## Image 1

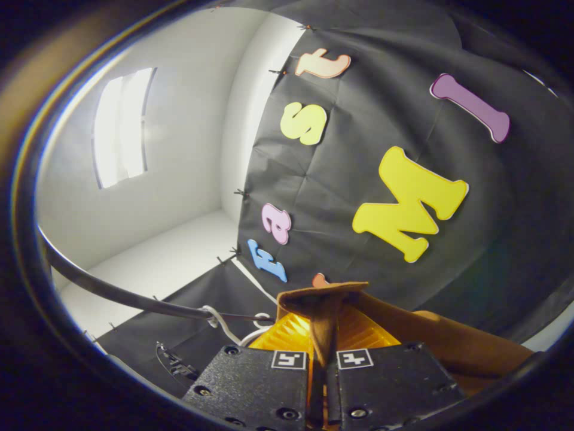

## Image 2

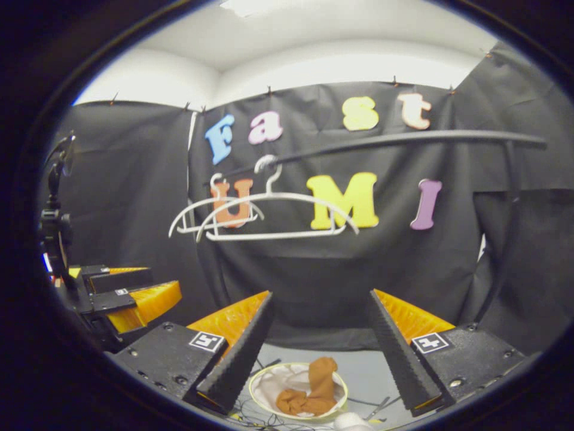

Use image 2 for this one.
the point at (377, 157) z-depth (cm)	82.0
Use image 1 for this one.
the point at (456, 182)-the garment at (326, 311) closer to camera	garment at (326, 311)
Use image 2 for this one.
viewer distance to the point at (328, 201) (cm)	88.9
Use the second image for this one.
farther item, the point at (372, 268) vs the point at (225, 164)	point at (225, 164)
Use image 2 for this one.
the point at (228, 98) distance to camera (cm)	113.4
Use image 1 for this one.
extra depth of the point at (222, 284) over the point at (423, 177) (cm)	71.6
